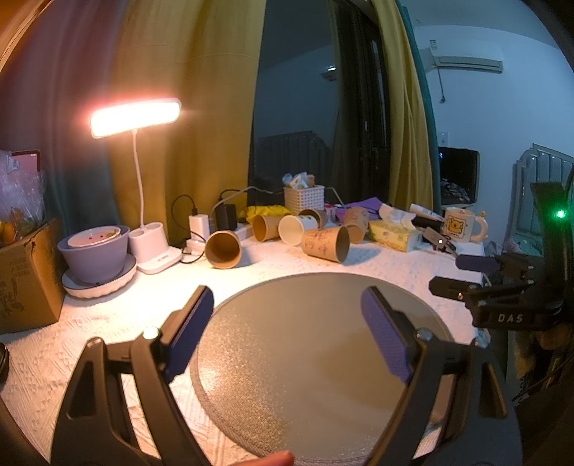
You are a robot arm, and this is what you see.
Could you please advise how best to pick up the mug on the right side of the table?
Grip its handle gently, keeping it upright.
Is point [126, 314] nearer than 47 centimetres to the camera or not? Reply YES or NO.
YES
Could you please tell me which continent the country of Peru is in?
Peru is in South America.
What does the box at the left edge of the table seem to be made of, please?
Brown cardboard.
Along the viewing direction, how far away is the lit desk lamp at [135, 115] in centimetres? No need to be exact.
24 centimetres
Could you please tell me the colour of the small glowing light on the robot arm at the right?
The small glowing light is green.
